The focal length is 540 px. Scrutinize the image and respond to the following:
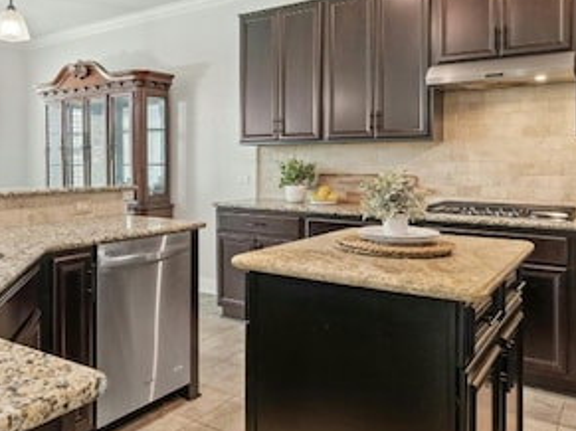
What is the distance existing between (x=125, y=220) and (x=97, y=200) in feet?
1.15

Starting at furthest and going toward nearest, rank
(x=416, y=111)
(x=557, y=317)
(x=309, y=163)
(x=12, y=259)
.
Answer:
(x=309, y=163)
(x=416, y=111)
(x=557, y=317)
(x=12, y=259)

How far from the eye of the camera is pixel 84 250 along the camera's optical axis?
228 cm

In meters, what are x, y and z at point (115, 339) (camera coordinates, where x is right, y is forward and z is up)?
(-0.80, 2.46, -0.56)

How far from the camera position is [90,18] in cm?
537

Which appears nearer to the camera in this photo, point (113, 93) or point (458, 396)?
point (458, 396)

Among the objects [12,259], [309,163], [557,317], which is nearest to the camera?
[12,259]

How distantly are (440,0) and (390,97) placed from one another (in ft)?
2.23

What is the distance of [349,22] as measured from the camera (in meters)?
3.87

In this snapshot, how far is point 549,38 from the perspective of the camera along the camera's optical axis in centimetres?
318

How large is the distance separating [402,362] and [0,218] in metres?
2.10

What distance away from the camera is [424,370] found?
61.7 inches

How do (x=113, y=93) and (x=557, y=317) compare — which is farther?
(x=113, y=93)

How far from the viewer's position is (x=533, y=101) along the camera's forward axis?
363cm

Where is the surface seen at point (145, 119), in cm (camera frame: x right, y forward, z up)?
(-132, 476, 89)

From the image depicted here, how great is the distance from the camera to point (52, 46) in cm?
602

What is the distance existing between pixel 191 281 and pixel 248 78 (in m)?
2.12

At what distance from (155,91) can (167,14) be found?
85 centimetres

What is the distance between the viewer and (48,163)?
5546 millimetres

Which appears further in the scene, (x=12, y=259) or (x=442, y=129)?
(x=442, y=129)

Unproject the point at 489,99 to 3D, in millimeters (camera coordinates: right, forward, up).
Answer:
(1321, 3766, 791)

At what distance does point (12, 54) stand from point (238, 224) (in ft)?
13.3

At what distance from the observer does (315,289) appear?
1.71m
